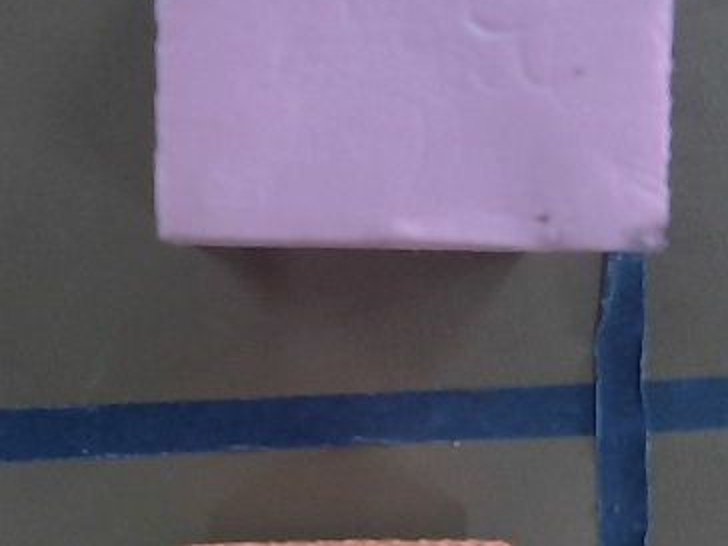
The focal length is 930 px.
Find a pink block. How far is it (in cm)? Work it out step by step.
Position in the image: (415, 3)
Endpoints: (159, 30), (671, 30)
Span in pixels = 671 - 159 = 512 px
Physical span ≈ 6.1 cm
Distance = focal length * physical span / span in pixels = 930 * 6.1 / 512 = 11.1 cm
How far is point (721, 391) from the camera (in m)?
0.174
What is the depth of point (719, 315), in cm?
17.4
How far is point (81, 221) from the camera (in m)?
0.168
